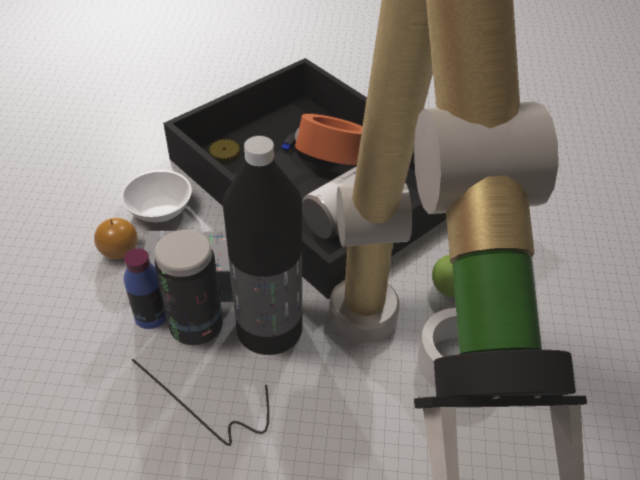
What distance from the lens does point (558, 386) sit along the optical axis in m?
0.414

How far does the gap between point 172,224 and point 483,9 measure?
74.3 cm

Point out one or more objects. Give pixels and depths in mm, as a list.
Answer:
- bowl (156, 195): 1134 mm
- gear (225, 151): 1197 mm

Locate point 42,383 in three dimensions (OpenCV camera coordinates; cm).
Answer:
(-34.7, 18.0, 89.8)

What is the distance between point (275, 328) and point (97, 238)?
306 mm

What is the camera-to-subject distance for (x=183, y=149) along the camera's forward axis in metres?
1.137

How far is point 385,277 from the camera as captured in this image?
2.940 ft

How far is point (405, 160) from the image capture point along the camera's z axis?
714mm

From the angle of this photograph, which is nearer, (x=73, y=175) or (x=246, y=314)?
(x=246, y=314)

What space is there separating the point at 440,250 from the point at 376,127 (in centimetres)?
43.4

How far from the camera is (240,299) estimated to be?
0.869 metres

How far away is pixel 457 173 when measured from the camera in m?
0.452

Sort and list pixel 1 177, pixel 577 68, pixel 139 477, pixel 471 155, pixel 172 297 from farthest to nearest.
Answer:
pixel 577 68, pixel 1 177, pixel 172 297, pixel 139 477, pixel 471 155

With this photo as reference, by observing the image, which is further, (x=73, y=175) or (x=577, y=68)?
(x=577, y=68)

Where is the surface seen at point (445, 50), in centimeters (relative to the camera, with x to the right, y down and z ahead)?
(8.0, -12.0, 45.5)

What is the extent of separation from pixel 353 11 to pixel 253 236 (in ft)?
3.078

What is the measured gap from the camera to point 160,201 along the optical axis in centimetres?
112.6

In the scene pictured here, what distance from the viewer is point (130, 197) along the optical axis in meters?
1.107
